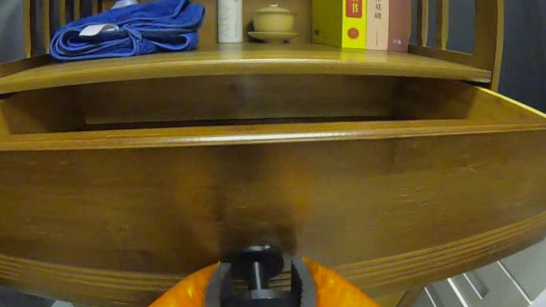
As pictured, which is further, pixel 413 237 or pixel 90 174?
pixel 413 237

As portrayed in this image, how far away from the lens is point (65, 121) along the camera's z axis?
1.199 ft

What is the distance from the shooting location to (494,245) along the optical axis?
0.183m

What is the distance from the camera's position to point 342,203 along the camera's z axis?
142mm

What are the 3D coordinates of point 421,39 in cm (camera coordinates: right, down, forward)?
(22.6, -19.6, 41.1)

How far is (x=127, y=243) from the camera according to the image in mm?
137

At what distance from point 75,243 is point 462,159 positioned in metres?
0.205

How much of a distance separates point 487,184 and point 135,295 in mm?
218

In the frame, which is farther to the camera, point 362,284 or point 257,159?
point 362,284

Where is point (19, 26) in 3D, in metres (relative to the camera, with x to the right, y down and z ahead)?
(-0.810, -0.463, 0.685)

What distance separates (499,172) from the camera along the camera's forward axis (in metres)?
0.153

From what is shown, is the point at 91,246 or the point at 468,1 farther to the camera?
the point at 468,1

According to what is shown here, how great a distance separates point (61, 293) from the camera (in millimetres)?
147

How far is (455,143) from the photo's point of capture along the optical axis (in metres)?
0.137

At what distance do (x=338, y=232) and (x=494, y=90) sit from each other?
0.284 metres

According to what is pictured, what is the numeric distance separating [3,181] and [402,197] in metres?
0.200

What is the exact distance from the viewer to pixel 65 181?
4.66 inches

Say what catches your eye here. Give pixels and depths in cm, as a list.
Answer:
- bench (232,67): 24.2 cm
- small lidded cup (274,21): 48.5 cm
- folded blue cloth (130,30): 30.1 cm
- wooden drawer (232,195): 13.2 cm
- white pump bottle (230,2): 49.4 cm
- dark knob (258,264): 14.0 cm
